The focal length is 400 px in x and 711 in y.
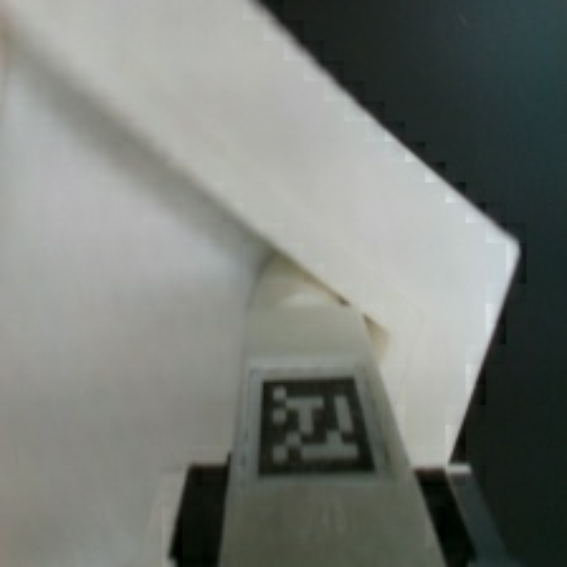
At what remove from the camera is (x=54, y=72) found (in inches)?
4.64

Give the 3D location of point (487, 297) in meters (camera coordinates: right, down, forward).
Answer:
(0.055, 0.003, 0.110)

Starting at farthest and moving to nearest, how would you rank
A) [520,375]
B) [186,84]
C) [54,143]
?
[520,375]
[54,143]
[186,84]

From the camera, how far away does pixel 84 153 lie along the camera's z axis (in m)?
0.122

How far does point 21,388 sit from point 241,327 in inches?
2.94

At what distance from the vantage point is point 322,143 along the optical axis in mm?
100

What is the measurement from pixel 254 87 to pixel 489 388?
10.9cm

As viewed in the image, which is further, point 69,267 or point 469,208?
point 69,267

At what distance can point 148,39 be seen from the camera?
0.307 ft

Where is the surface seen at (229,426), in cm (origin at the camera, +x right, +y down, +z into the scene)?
(-2.1, 2.9, 14.0)

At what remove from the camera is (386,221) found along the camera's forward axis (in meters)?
0.105

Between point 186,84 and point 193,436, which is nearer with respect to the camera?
point 186,84

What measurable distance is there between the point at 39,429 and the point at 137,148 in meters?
0.066

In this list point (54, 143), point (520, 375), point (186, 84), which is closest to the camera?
point (186, 84)

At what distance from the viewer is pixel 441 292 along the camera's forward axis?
0.109 metres

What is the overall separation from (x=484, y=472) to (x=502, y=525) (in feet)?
0.057

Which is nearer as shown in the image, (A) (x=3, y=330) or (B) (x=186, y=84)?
(B) (x=186, y=84)

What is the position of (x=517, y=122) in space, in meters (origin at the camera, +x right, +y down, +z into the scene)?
(0.076, -0.029, 0.132)

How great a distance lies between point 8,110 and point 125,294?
4.5 centimetres

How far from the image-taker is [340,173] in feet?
0.334

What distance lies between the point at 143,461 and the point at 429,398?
0.318 ft

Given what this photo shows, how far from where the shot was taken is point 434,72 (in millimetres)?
127

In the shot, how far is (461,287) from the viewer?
0.358 feet
